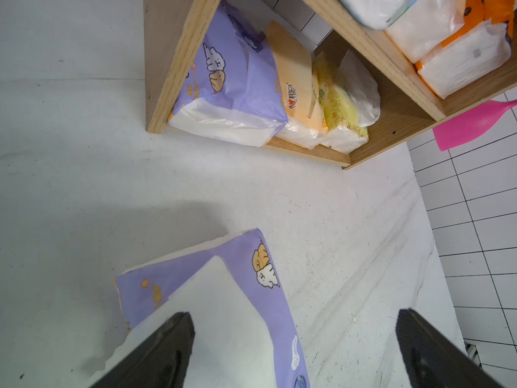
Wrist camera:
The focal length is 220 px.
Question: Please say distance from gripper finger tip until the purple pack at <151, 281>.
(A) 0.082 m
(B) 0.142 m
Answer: A

